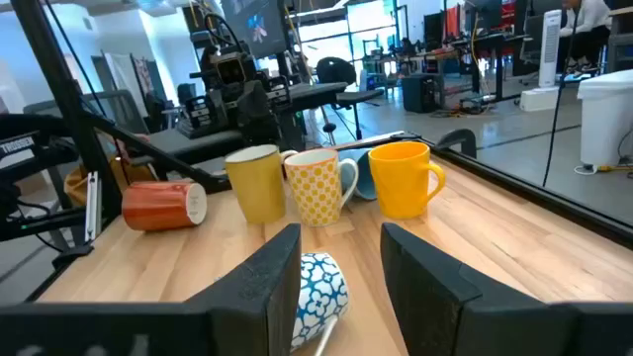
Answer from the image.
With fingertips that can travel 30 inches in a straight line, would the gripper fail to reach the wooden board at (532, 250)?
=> No.
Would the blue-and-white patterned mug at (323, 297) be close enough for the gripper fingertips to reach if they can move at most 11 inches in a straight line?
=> Yes.
